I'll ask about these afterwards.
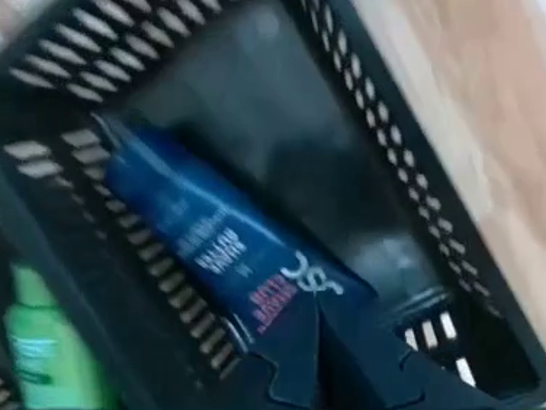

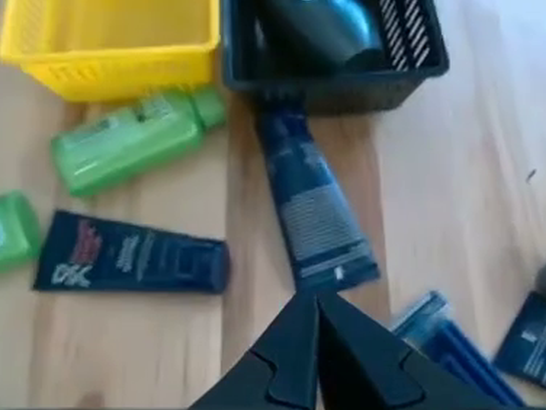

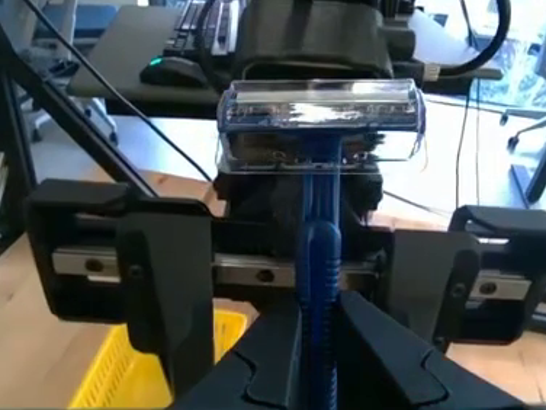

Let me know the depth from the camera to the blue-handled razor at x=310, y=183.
Around 10.5 cm.
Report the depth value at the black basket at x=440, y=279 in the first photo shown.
It's roughly 16.4 cm from the lens.
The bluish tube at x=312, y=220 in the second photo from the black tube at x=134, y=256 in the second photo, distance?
They're about 9.2 cm apart.
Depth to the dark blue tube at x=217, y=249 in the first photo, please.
The depth is 15.8 cm.
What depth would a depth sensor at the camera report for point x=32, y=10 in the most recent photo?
That's 49.8 cm.
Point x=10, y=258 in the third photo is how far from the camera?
I'd estimate 54.2 cm.
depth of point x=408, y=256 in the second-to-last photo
It's about 25.1 cm away.
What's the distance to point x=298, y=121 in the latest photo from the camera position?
About 10.2 cm from the camera.
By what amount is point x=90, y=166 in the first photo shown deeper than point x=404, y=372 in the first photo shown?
Around 10.5 cm deeper.
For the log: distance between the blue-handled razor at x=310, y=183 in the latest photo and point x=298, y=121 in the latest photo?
1.4 cm
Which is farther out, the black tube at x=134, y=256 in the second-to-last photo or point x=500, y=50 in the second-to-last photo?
Looks like point x=500, y=50 in the second-to-last photo.
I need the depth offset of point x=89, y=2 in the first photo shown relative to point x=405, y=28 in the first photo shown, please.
Close to -2.8 cm.
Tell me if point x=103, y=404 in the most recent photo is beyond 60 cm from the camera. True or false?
False.
